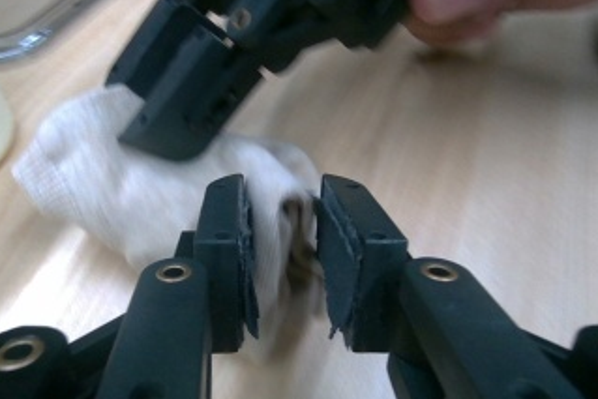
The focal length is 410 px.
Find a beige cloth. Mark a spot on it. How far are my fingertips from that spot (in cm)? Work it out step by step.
Where the fingertips would meet: at (291, 224), depth ≈ 11.2 cm
Beige cloth: at (96, 184), depth ≈ 10.7 cm
Forward = object depth - fingertip depth = 10.7 - 11.2 = -0.5 cm
Right of the fingertips ≈ -5.2 cm
Down from the fingertips ≈ -1.1 cm
Distance = sqrt(forward^2 + right^2 + down^2) = sqrt((-0.5)^2 + (-5.2)^2 + (-1.1)^2) = 5.3 cm
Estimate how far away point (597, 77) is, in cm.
18.7
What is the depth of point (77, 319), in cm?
12.3
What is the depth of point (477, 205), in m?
0.148
